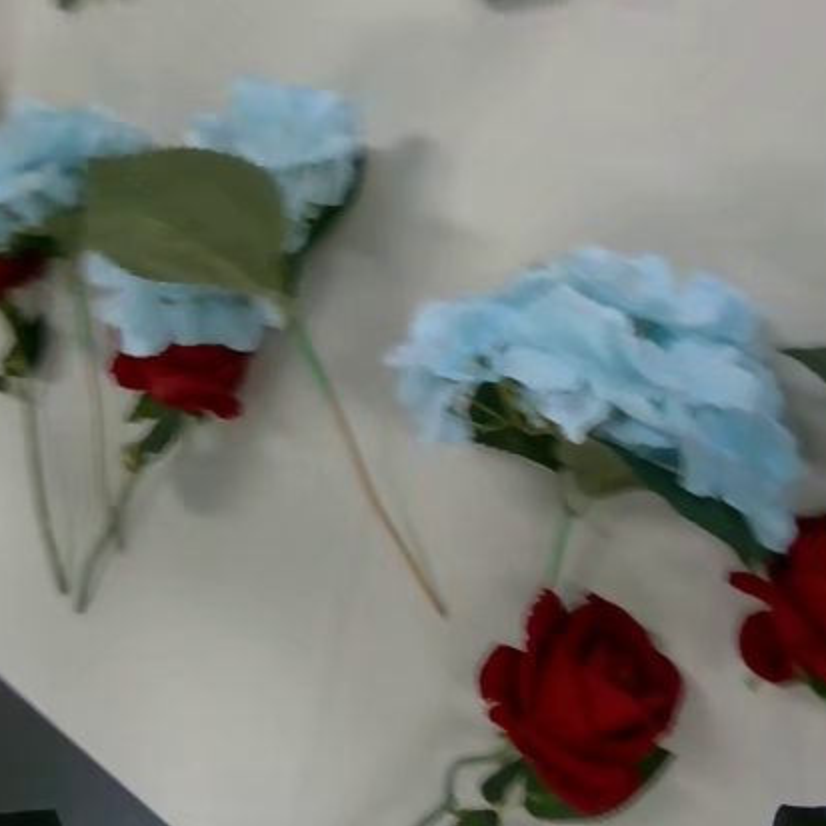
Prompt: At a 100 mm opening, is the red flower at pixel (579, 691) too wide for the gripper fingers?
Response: no

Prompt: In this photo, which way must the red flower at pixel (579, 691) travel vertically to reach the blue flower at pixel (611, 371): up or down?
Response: up

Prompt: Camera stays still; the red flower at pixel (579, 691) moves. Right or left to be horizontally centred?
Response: left

